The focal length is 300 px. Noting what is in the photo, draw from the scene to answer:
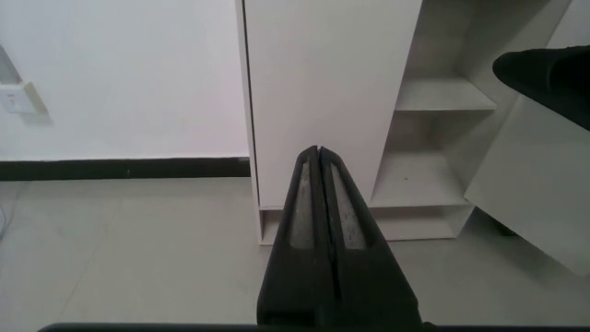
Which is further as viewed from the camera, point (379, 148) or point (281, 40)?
point (379, 148)

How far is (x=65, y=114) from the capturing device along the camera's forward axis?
67.5 centimetres

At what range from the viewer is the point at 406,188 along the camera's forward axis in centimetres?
63.4

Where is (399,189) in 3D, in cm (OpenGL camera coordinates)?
(22.7, -4.4, -63.1)

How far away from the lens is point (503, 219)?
55.0 cm

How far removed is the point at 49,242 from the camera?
0.65 meters

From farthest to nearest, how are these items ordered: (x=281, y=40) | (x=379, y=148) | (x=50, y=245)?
(x=50, y=245) → (x=379, y=148) → (x=281, y=40)

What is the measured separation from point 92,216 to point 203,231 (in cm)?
27.0

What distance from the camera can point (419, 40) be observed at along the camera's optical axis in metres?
0.62

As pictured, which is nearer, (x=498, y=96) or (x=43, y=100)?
(x=498, y=96)

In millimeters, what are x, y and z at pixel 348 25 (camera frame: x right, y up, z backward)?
(72, 181, -376)

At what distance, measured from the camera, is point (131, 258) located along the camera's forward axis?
629 millimetres

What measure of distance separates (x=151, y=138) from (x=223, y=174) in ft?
0.64

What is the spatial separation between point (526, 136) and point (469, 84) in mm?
166

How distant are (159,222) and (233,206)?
173 millimetres

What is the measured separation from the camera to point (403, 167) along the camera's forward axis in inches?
26.53

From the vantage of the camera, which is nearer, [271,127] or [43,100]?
[271,127]

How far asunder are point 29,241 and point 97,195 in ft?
0.53

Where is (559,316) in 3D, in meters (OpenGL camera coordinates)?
(0.523, -0.290, -0.573)

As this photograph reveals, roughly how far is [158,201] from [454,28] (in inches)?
30.08

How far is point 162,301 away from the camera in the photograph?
1.861 ft

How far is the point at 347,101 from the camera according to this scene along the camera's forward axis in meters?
0.44

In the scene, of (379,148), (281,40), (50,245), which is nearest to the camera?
(281,40)
